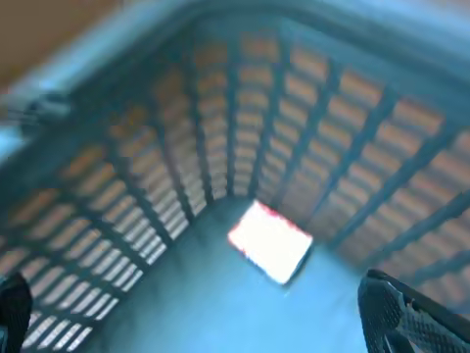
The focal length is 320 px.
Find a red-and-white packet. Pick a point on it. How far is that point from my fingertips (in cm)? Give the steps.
Where the fingertips would meet: at (194, 289), depth ~ 9.5 cm
Red-and-white packet: at (270, 240), depth ~ 33.6 cm
Forward = object depth - fingertip depth = 33.6 - 9.5 = 24.1 cm
Right of the fingertips ~ 7.8 cm
Down from the fingertips ~ 3.4 cm
Distance = sqrt(forward**2 + right**2 + down**2) = sqrt(24.1**2 + 7.8**2 + 3.4**2) = 25.6 cm
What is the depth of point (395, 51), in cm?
17.0
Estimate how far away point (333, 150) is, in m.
0.247
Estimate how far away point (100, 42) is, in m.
0.176
